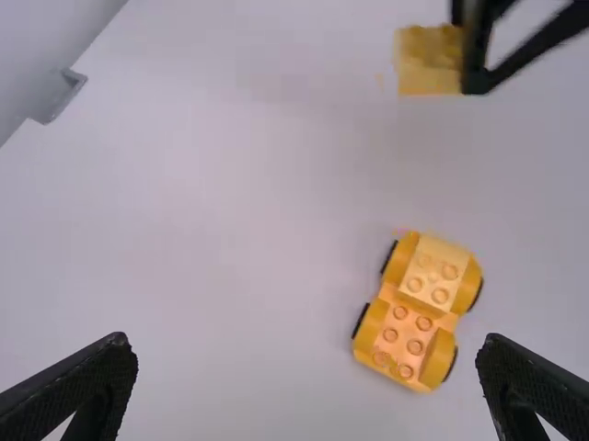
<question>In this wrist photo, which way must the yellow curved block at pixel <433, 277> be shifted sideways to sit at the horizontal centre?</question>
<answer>left</answer>
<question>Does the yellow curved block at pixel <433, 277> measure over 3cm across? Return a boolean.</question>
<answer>True</answer>
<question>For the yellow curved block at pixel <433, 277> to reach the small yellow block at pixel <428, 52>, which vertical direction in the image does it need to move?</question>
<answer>up</answer>
